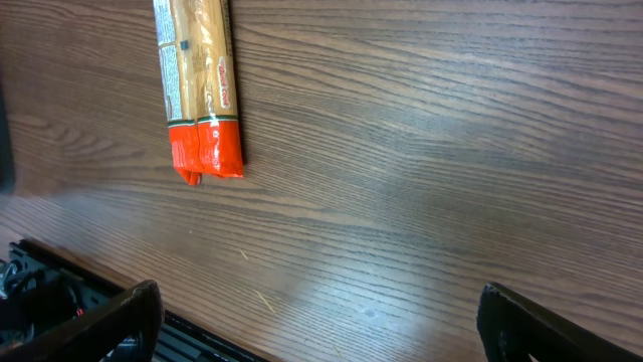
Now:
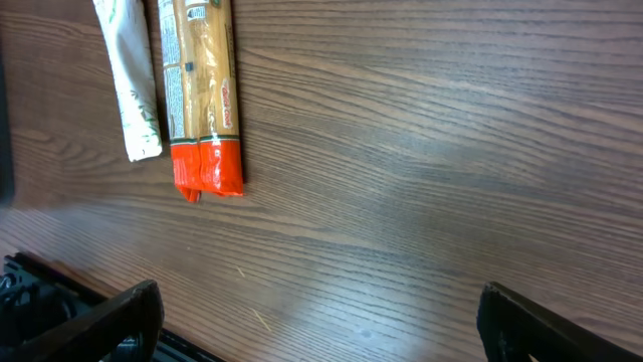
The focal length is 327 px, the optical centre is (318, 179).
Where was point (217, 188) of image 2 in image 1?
[217, 170]
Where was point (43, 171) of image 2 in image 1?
[43, 157]
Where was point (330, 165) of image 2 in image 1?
[331, 144]
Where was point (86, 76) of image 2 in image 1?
[81, 59]
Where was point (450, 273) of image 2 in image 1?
[455, 251]
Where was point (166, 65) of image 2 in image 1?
[161, 45]
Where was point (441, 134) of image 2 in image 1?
[445, 109]
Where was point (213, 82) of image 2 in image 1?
[209, 61]
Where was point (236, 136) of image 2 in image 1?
[235, 116]
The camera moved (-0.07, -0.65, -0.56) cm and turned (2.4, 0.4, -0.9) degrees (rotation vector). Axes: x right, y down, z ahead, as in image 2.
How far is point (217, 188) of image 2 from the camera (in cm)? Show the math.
Same point in image 1: (217, 170)
Lens distortion: small
With the camera's turn undone = (217, 170) rotated by (-2.4, -0.4, 0.9) degrees = (215, 182)
Shift in y = 182 - 188 = -6 px, too small to triangulate
Depth ≈ 33.4 cm
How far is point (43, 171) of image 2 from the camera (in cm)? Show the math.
Same point in image 1: (43, 157)
Lens distortion: small
With the camera's turn undone = (43, 157) rotated by (-2.4, -0.4, 0.9) degrees = (40, 166)
Shift in y = 166 - 171 = -5 px, too small to triangulate
Depth ≈ 48.6 cm
